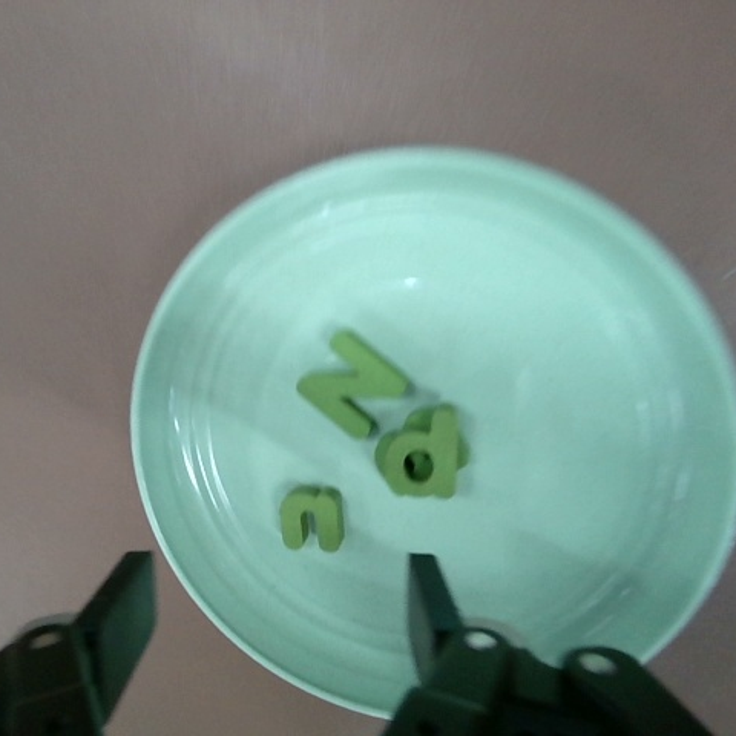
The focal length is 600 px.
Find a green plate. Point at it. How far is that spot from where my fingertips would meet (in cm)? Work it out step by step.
Where the fingertips would meet: at (278, 599), depth: about 16.4 cm
Green plate: at (617, 305), depth: about 18.5 cm
Forward = object depth - fingertip depth = 18.5 - 16.4 = 2.1 cm
Right of the fingertips: about 10.4 cm
Down from the fingertips: about -8.4 cm
Distance = sqrt(forward^2 + right^2 + down^2) = sqrt(2.1^2 + 10.4^2 + (-8.4)^2) = 13.5 cm
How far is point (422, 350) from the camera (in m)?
0.210
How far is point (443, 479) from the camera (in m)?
0.204
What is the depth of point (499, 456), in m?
0.212
